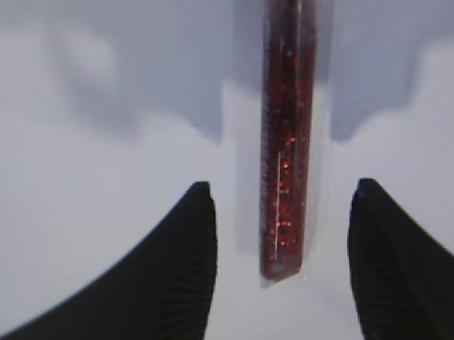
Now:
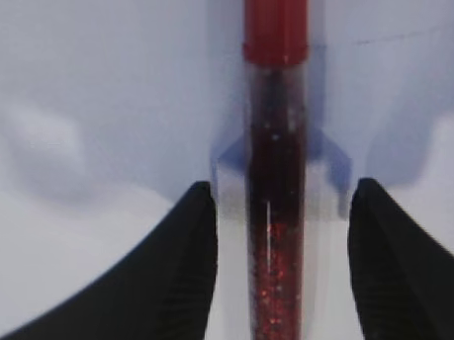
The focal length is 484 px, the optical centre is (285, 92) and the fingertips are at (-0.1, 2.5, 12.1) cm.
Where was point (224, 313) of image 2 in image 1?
[235, 221]
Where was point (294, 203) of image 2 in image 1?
[302, 112]
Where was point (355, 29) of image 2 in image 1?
out of view
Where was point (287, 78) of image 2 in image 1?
[301, 2]
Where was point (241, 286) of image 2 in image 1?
[254, 184]
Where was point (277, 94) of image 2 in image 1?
[292, 16]
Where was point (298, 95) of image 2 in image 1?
[310, 18]
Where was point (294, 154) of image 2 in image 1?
[304, 70]
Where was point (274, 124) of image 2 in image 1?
[289, 42]
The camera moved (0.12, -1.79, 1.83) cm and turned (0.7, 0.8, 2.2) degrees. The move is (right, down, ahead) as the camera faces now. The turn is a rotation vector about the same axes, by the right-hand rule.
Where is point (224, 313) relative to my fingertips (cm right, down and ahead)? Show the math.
In image 1: (235, 221)
Lens distortion: small
Corrected for the turn = (235, 221) rotated by (-0.7, -0.8, -2.2) degrees = (233, 230)
Disparity in y = 230 - 313 = -83 px
Pixels from centre = 230 - 92 = 138 px
Depth = (focal length * move down - pixels from centre * move ahead) / disparity = (484 * (-1.79) - 138 * 1.83) / (-83) = (-866.36 - 252.54) / (-83) = -1118.9 / (-83) = 13.5 cm
Right of the camera = (x - centre x) * depth / focal length = (224 - 285) * 13.5 / 484 = -1.7 cm
Down from the camera = (y - centre y) * depth / focal length = (313 - 92) * 13.5 / 484 = 6.2 cm
From the fingertips = (right, down, depth) - fingertips = (-1.7, 6.2, 13.5) - (-0.1, 2.5, 12.1) = (-1.6, 3.7, 1.4) cm
Between the fingers? no
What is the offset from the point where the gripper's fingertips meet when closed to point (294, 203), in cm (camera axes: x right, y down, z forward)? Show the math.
In image 1: (302, 112)
Lens distortion: small
Corrected for the turn = (302, 112) rotated by (-0.7, -0.8, -2.2) degrees = (296, 117)
Disparity in y = 117 - 203 = -86 px
Pixels from centre = 117 - 92 = 25 px
Depth = (focal length * move down - pixels from centre * move ahead) / disparity = (484 * (-1.79) - 25 * 1.83) / (-86) = (-866.36 - 45.75) / (-86) = -912.11 / (-86) = 10.6 cm
Right of the camera = (x - centre x) * depth / focal length = (294 - 285) * 10.6 / 484 = 0.2 cm
Down from the camera = (y - centre y) * depth / focal length = (203 - 92) * 10.6 / 484 = 2.4 cm
From the fingertips = (right, down, depth) - fingertips = (0.2, 2.4, 10.6) - (-0.1, 2.5, 12.1) = (0.3, -0.1, -1.5) cm
Between the fingers? yes
